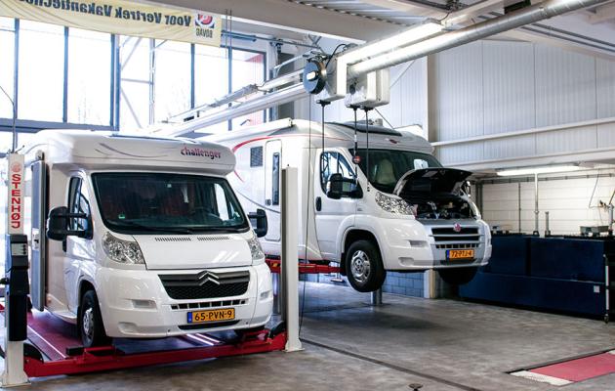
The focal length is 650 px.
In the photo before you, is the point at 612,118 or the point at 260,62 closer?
the point at 612,118

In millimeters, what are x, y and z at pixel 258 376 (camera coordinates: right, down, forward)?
(-482, 1771, 6387)

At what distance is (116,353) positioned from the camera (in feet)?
21.4

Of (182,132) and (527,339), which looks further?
(182,132)

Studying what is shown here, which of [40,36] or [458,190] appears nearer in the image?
[458,190]

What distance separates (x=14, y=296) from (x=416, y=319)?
6088 millimetres

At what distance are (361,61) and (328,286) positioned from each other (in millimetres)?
7715

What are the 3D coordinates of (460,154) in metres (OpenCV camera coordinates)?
(2.90, -0.77, 12.41)

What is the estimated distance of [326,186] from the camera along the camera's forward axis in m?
9.09

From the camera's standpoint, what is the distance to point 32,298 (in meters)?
7.97

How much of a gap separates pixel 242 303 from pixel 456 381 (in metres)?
2.20

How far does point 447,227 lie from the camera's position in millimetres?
8289

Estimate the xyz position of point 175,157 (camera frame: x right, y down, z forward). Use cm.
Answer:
(-145, -41, 716)

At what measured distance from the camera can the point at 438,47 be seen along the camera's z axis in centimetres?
716

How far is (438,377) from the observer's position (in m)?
6.40

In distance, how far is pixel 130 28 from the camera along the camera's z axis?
8.95 metres

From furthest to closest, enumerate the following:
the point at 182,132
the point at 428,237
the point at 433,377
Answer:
the point at 182,132 → the point at 428,237 → the point at 433,377

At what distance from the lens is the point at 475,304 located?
38.3 feet

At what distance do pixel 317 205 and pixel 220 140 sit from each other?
2.82 meters

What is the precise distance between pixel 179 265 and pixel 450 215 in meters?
3.92

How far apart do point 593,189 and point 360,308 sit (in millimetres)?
4371

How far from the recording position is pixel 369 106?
8.66 m

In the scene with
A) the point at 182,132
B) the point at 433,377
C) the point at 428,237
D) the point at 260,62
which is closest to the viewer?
the point at 433,377
